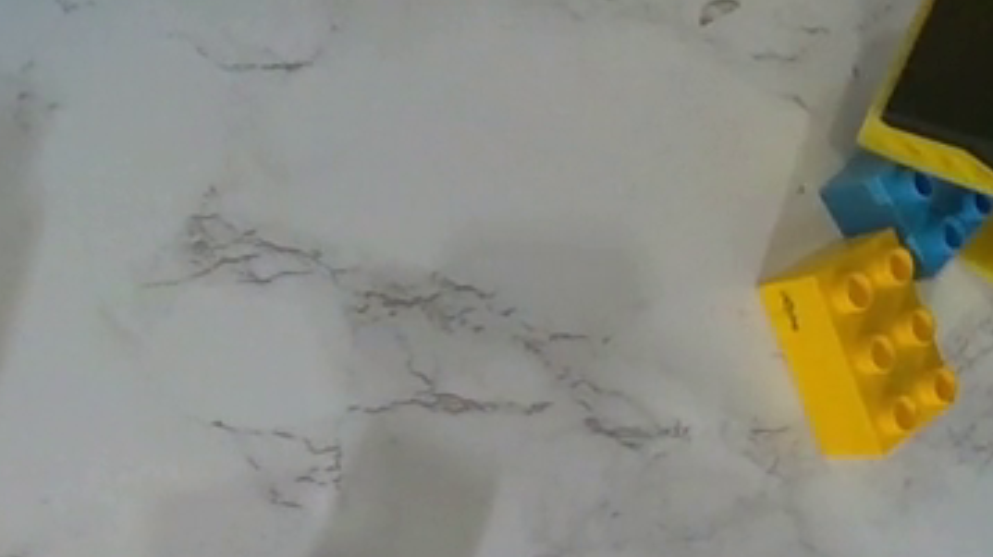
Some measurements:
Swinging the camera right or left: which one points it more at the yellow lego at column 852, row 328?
right
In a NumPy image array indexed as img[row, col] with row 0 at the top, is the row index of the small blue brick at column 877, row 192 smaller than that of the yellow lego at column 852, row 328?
yes
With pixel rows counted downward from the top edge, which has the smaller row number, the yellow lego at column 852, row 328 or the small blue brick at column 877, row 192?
the small blue brick
